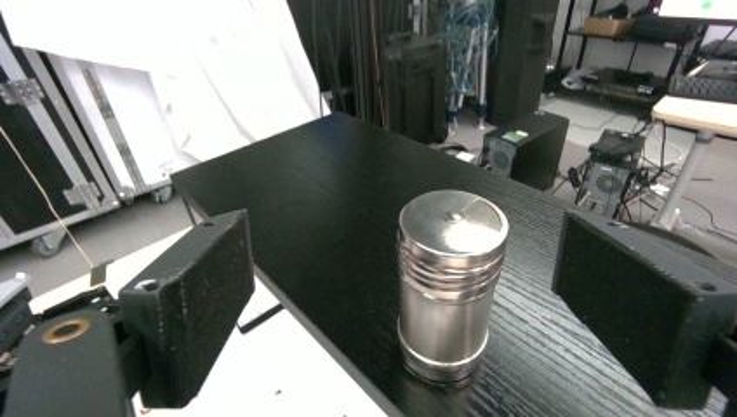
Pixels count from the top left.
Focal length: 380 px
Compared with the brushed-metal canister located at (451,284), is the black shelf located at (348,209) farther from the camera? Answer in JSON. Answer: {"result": true}
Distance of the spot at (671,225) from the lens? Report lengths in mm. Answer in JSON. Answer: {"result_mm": 1504}
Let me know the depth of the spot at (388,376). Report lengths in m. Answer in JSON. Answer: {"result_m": 0.176}
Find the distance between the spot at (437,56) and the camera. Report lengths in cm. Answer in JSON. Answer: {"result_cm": 199.1}
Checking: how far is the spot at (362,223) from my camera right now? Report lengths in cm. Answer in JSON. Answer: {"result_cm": 27.2}
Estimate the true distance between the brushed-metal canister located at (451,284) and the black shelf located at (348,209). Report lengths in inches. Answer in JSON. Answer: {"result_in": 6.4}
